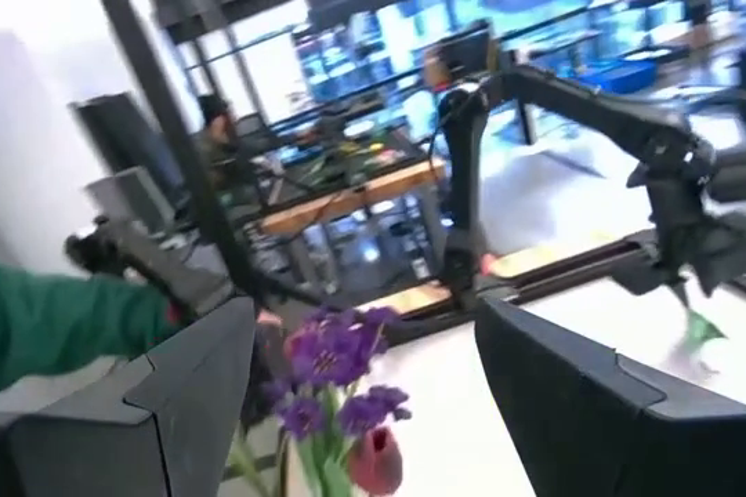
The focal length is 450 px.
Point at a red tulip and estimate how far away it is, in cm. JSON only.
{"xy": [373, 454], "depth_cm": 26.5}
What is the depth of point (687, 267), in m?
0.58
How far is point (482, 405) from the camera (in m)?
0.67
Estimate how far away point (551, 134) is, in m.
4.05
